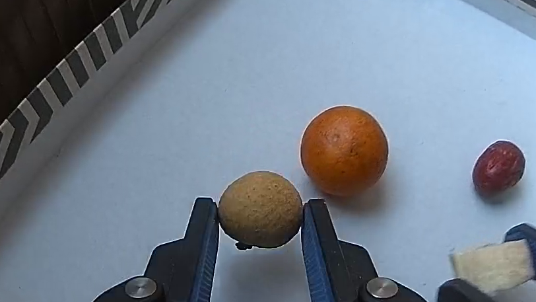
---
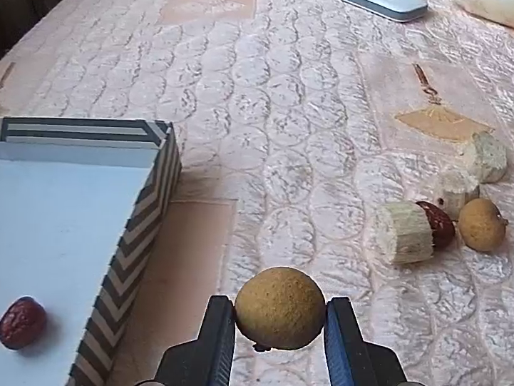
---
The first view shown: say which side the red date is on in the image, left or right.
Right.
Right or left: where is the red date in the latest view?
Left.
